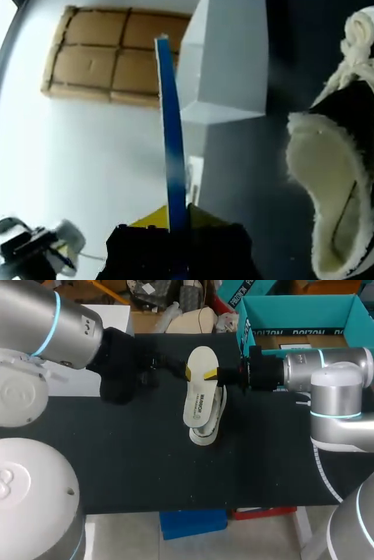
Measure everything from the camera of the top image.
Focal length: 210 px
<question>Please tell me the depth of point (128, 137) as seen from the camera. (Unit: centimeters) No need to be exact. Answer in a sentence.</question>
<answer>Point (128, 137) lies at roughly 153 cm from the camera.</answer>
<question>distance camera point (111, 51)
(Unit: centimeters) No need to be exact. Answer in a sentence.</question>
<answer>Point (111, 51) sits 140 cm from the camera.</answer>
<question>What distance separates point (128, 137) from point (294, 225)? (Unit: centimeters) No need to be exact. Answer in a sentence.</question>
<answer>The estimated distance from point (294, 225) to point (128, 137) is 141 cm.</answer>
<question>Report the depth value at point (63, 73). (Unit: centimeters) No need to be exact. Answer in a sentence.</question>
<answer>The estimated depth of point (63, 73) from the camera is 134 cm.</answer>
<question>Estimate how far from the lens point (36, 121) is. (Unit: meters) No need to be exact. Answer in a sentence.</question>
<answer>The z-distance from the camera to point (36, 121) is 1.39 m.</answer>
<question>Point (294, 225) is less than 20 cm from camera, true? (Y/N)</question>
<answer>N</answer>
